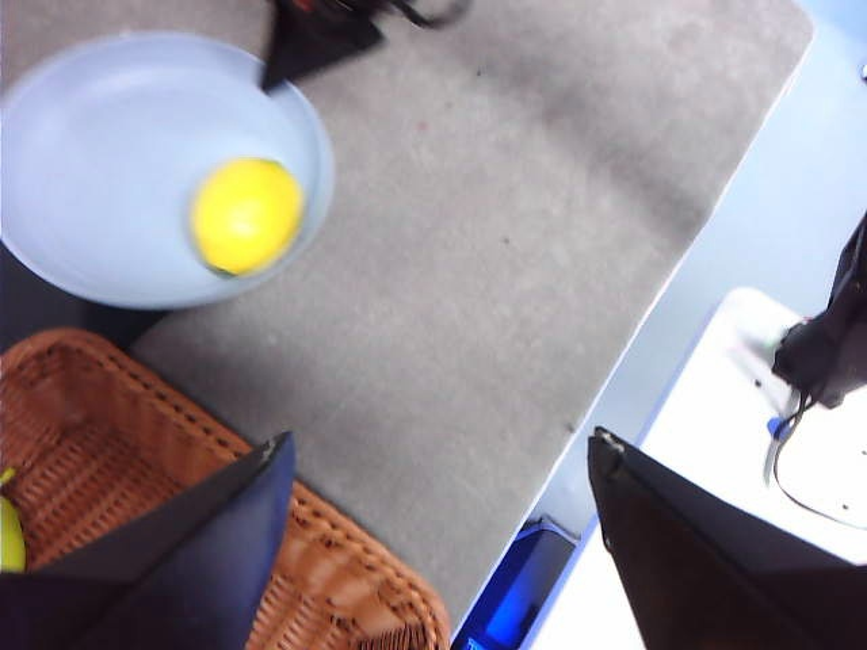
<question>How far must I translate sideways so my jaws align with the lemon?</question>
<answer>13.4 cm to the left</answer>
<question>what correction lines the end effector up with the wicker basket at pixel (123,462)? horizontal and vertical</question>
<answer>19.6 cm to the left; 14.0 cm down</answer>
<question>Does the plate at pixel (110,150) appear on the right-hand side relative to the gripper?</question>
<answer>no</answer>
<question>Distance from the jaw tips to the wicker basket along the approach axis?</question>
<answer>approx. 21.1 cm</answer>
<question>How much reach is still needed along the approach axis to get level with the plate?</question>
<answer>approx. 37.0 cm</answer>
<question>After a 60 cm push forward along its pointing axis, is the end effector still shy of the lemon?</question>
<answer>no</answer>
